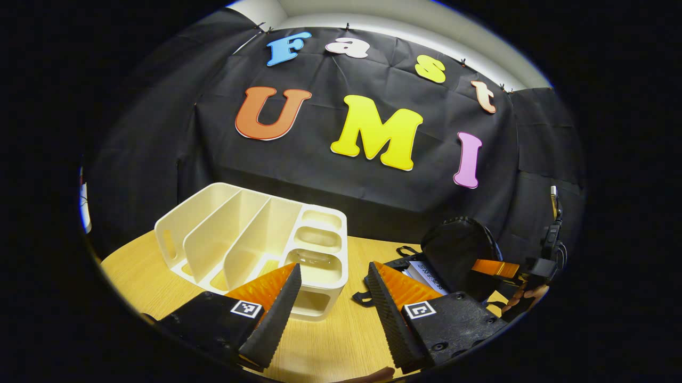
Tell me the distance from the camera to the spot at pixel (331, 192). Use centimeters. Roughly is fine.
64
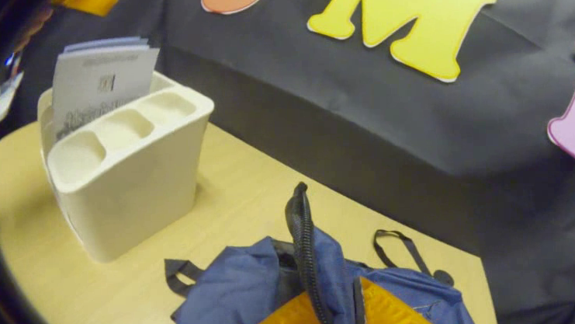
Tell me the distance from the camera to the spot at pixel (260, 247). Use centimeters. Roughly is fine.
31
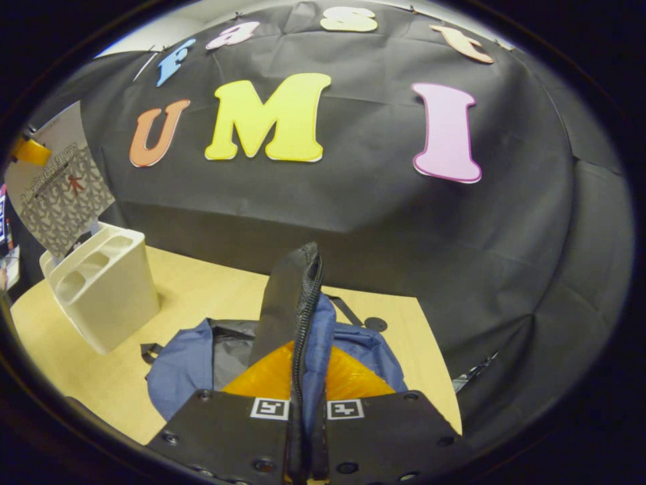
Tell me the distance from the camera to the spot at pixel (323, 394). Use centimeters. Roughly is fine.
8
